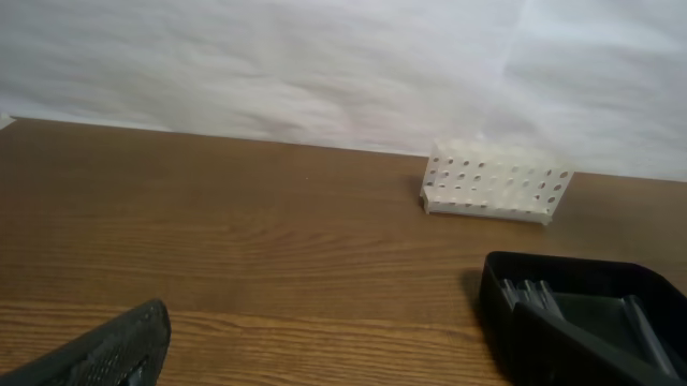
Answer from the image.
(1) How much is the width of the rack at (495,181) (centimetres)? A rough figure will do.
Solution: ~10 centimetres
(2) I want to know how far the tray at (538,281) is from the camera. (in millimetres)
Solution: ~357 millimetres
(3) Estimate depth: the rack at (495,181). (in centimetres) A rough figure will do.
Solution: ~46 centimetres
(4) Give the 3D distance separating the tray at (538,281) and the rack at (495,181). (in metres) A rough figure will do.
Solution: ~0.15 metres
